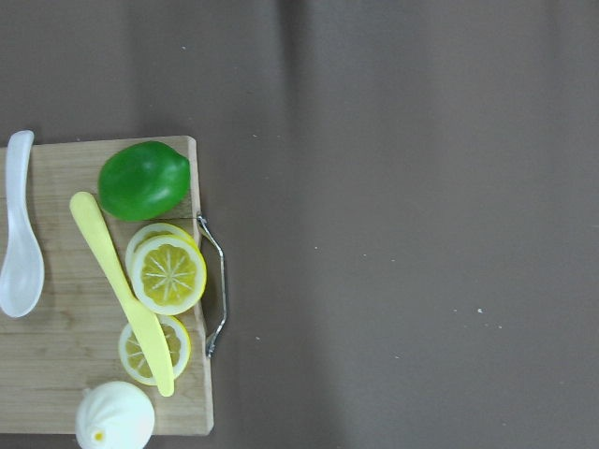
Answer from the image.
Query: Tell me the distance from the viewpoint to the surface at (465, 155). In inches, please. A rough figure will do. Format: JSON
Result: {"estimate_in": 13}
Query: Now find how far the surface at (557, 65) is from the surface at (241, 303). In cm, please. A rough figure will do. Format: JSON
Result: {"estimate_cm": 31}
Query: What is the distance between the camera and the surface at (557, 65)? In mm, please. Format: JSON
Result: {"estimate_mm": 324}
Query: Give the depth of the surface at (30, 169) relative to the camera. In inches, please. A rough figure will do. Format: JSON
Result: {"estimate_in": 14}
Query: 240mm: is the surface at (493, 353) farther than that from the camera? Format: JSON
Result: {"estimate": true}
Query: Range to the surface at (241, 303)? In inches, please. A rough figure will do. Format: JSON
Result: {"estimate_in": 14}
